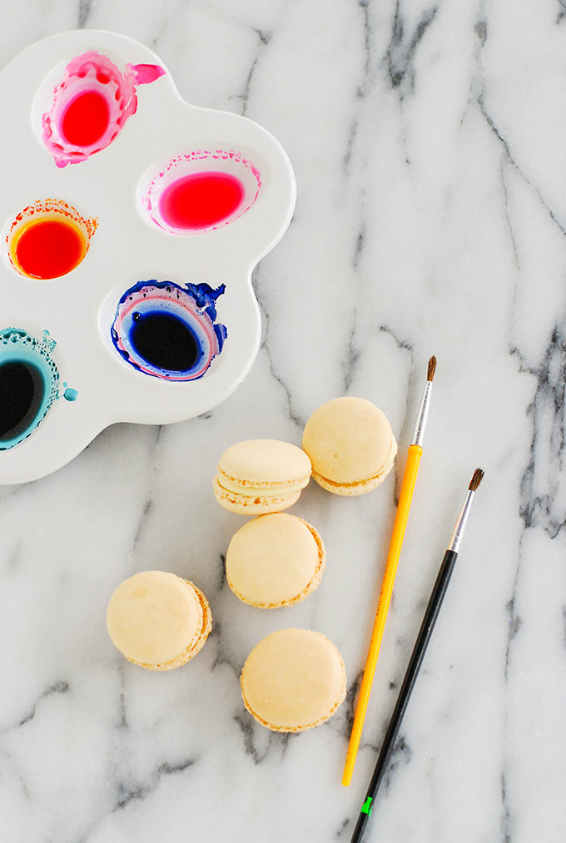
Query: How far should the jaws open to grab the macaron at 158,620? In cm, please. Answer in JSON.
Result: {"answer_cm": 4.1}
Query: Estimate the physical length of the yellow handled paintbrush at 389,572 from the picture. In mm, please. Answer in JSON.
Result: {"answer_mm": 180}
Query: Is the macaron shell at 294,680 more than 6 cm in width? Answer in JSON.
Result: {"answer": false}
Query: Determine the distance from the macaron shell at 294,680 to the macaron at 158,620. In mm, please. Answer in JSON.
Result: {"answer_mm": 58}
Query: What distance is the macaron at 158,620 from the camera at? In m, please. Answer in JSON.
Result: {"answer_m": 0.390}
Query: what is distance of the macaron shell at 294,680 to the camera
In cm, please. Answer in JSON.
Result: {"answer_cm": 38.7}
